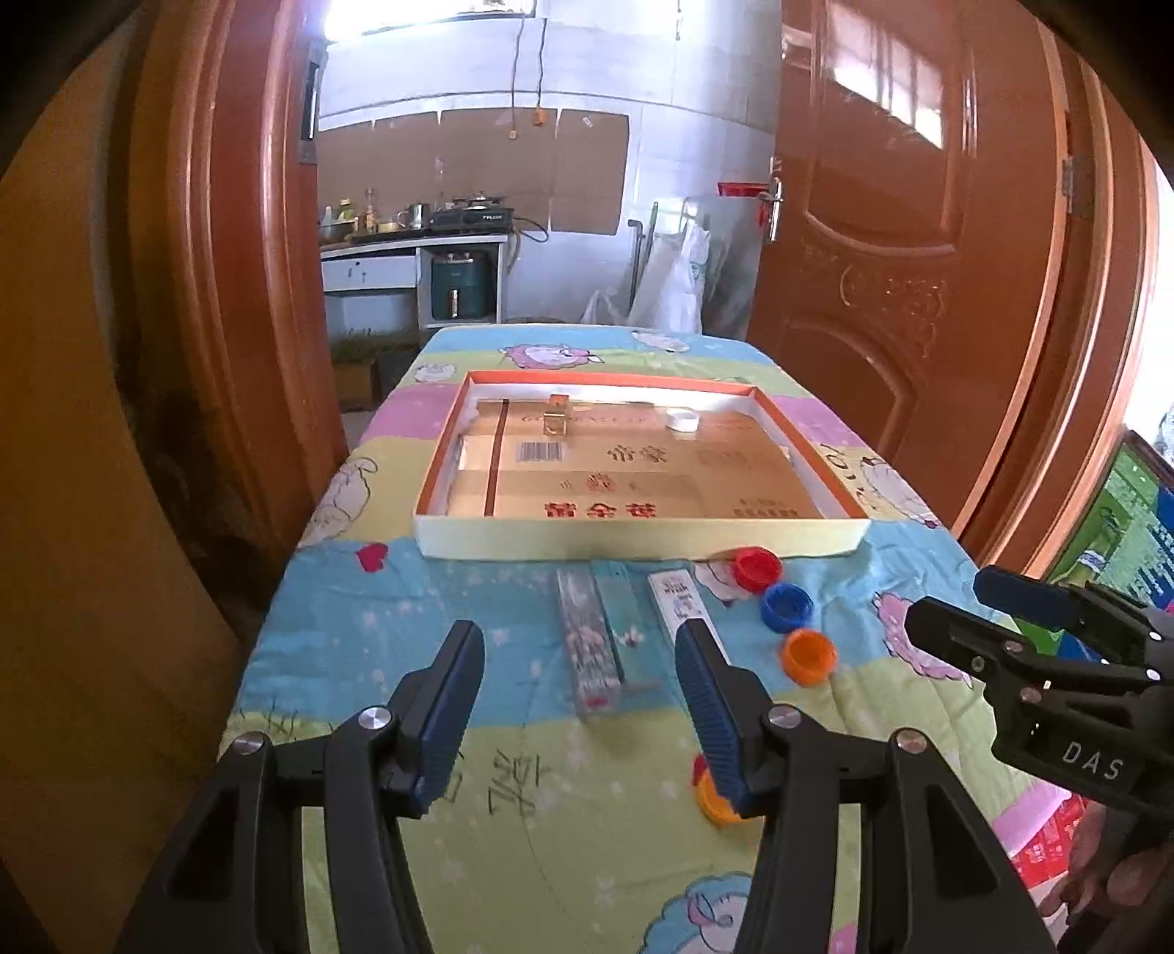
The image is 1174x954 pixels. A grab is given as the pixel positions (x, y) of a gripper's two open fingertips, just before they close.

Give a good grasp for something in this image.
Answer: [[759, 674], [842, 646]]

